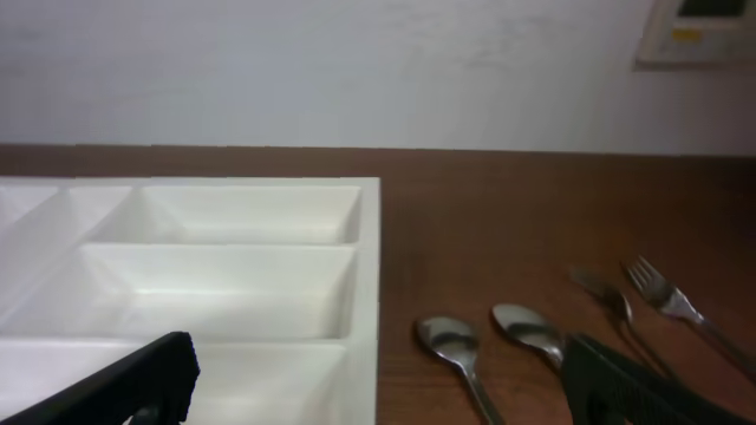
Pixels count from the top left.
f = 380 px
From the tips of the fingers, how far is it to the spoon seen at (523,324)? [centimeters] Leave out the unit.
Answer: 26.1
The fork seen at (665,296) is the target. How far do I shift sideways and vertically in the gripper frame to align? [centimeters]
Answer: 26.1 to the right / 14.1 down
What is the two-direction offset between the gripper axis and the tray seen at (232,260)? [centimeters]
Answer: 12.6 to the left / 10.7 down
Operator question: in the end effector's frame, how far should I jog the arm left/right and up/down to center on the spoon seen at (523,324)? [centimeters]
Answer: 12.3 to the right / 14.6 down
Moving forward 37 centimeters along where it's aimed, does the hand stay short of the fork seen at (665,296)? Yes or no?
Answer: no
